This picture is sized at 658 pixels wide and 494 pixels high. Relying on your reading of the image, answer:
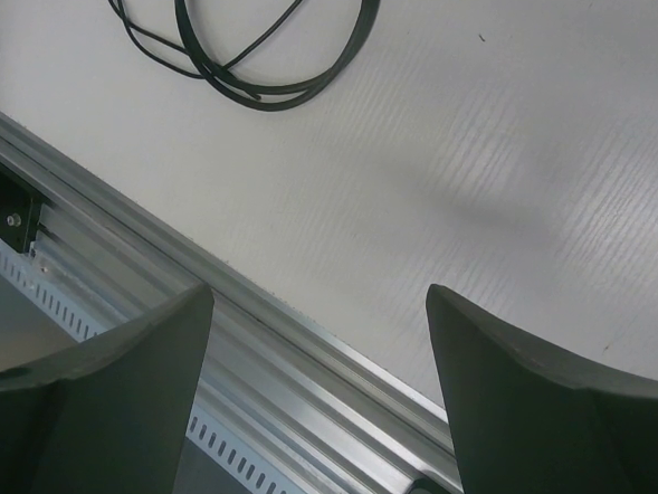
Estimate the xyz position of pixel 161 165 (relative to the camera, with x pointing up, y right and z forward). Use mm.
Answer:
(65, -134, 344)

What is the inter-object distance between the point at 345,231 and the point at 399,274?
0.145 ft

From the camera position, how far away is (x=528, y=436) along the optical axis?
0.256 ft

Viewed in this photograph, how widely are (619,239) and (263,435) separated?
0.279m

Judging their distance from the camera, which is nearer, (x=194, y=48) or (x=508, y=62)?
(x=508, y=62)

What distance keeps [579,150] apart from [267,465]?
12.25 inches

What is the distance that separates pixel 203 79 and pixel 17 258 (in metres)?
0.299

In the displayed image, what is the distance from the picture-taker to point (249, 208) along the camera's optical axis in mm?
316

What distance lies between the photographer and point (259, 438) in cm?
34.5

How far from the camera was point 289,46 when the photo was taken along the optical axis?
0.281 meters

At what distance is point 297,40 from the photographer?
278 mm

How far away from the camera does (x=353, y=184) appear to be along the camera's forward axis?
0.279 m

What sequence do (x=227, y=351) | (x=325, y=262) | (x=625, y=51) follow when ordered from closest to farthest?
(x=625, y=51), (x=325, y=262), (x=227, y=351)

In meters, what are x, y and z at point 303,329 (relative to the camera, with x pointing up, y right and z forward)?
(-0.059, -0.019, 0.315)

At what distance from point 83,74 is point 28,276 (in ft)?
0.716

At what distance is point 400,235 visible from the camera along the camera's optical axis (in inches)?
10.69

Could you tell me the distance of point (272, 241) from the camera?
312mm

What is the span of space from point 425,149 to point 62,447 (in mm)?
233

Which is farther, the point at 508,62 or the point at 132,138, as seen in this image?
the point at 132,138

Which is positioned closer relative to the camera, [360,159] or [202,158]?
[360,159]

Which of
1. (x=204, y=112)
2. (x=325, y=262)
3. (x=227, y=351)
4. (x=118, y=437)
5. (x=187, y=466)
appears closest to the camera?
(x=118, y=437)

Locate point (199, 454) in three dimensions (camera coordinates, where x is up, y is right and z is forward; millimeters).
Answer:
(-183, -114, 379)

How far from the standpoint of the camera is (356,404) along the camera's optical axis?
0.308 meters
